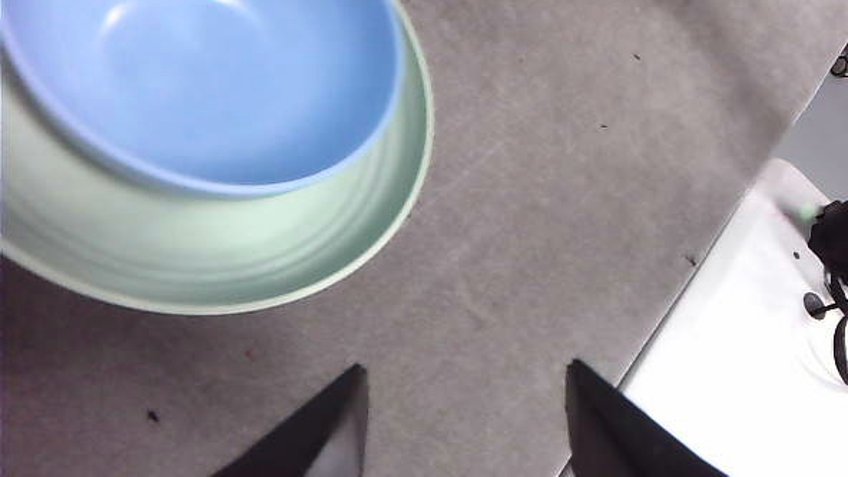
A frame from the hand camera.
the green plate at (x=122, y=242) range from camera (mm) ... 239
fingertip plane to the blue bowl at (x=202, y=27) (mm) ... 188
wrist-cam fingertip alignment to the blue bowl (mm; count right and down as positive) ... (-116, -52)
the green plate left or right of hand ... left
